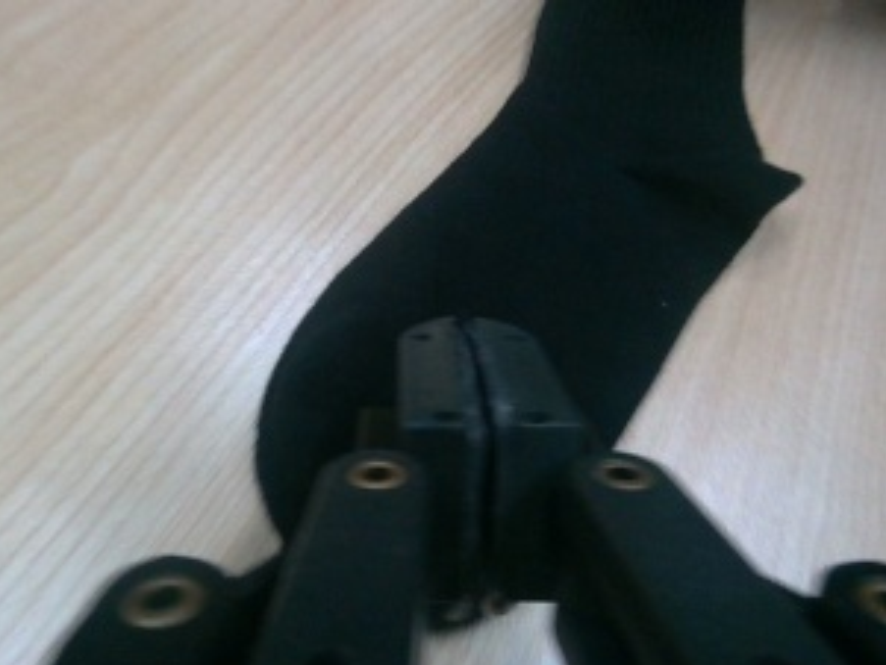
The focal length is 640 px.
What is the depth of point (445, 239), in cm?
17.2
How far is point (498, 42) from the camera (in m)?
0.23
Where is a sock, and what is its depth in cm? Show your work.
Position in the image: (575, 189)
Opposite edges: (418, 196), (655, 377)
Size in the image = √((655 − 418)² + (377 − 196)²) = 298 px
Actual size ≈ 8.1 cm
Depth = focal length × actual size / size in the image = 640 × 8.1 / 298 = 17.4 cm
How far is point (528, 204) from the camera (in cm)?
18.2
